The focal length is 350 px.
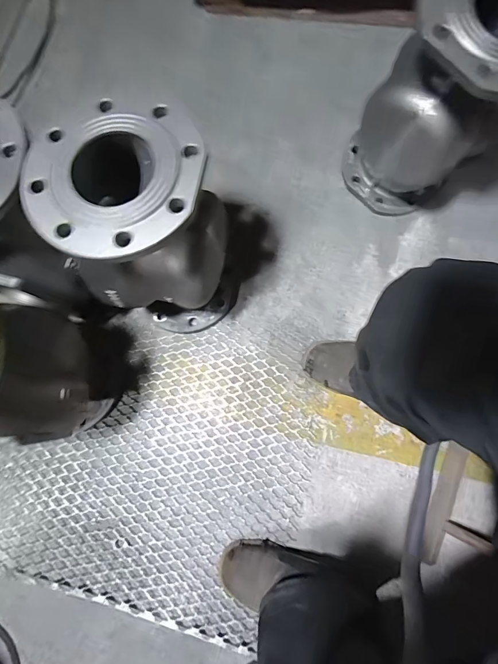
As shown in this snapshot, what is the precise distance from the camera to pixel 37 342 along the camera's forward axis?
50.9 centimetres

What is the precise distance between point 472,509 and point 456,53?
28.31 inches

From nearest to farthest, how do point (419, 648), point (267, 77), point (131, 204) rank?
point (419, 648) < point (131, 204) < point (267, 77)

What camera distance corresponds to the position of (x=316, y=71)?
881 millimetres

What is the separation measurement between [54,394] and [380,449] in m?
0.57

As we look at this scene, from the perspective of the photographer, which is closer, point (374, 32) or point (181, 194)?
point (181, 194)

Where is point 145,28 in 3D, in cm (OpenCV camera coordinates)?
(-25.5, -74.8, 86.6)

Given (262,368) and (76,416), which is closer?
(76,416)

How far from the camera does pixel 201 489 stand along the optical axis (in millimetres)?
669

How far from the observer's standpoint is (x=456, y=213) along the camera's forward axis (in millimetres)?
753

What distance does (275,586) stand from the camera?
0.54m

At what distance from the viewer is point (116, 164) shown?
0.47m

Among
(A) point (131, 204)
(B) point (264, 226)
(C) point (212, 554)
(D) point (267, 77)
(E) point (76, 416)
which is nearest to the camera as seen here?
(A) point (131, 204)

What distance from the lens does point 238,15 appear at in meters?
0.90

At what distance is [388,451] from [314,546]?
222 millimetres

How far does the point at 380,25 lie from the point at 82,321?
1.02m

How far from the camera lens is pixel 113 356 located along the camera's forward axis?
74.8 centimetres

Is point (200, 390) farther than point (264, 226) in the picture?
No

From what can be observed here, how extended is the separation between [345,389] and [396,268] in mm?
297

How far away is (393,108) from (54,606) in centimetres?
103.5

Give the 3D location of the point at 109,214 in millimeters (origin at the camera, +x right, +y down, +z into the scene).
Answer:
(-153, -129, 386)

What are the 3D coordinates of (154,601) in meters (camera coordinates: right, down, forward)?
(-0.169, 0.482, 0.629)

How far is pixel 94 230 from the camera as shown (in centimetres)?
38.2
